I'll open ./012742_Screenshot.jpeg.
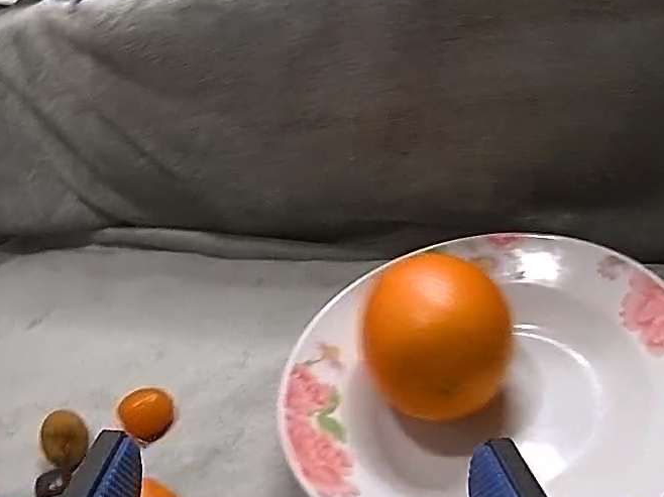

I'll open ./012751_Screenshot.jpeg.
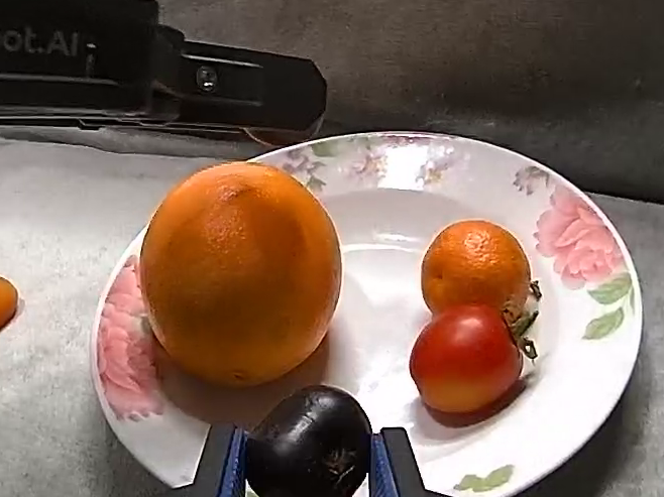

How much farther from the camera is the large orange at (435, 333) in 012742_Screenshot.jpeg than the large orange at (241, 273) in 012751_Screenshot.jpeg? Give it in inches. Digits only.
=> 2.0
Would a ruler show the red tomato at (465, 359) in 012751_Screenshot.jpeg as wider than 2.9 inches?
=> no
